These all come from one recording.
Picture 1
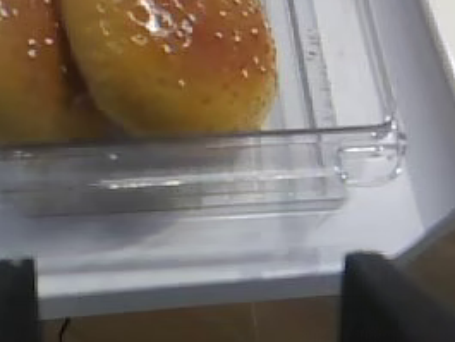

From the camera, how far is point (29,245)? I'd estimate 29.0 cm.
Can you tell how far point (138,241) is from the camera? Close to 29.3 cm.
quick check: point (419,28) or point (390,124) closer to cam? Point (390,124) is closer to the camera.
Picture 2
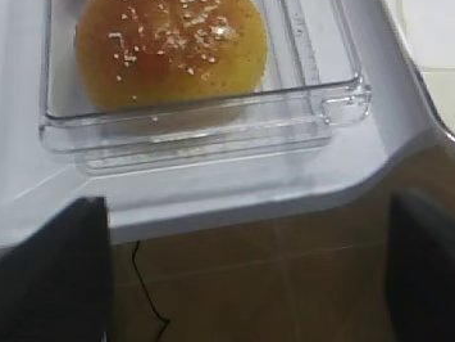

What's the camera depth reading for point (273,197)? The camera is 29.0 cm from point (273,197).
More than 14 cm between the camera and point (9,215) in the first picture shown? Yes
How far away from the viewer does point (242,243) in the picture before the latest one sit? Approximately 29.4 cm.
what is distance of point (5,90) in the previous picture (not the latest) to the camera 24.0 cm from the camera.
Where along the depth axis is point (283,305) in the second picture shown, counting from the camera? Point (283,305) in the second picture shown sits about 116.5 cm away.
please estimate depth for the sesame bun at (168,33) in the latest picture About 27.0 cm.
